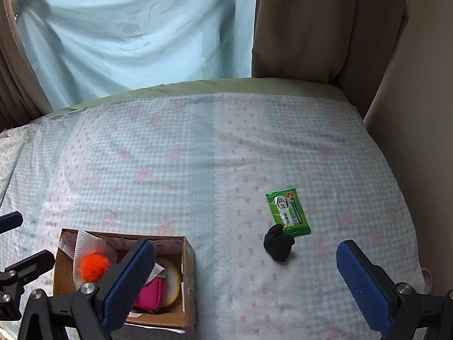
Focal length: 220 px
Can the hand, opened 10cm, get around the green wipes packet? Write 1 for yes and 0 for no.
1
What's the depth of the green wipes packet in this frame?
49.9cm
